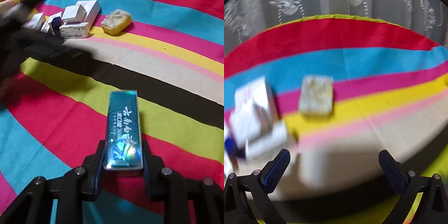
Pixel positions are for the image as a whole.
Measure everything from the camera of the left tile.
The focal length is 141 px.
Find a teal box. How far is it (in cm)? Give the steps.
Position in the image: (124, 130)
Edge pixels: (106, 130), (140, 130)
Apparent span = 140 - 106 = 34 px
Real span ~ 2.6 cm
Depth = focal length * real span / apparent span = 141 * 2.6 / 34 = 10.8 cm
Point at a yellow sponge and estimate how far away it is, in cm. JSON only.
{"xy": [117, 22], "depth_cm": 26.2}
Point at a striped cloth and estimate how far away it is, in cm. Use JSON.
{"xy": [213, 62], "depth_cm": 22.6}
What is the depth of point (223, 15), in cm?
18.6
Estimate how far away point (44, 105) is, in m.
0.160
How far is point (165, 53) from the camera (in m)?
0.234
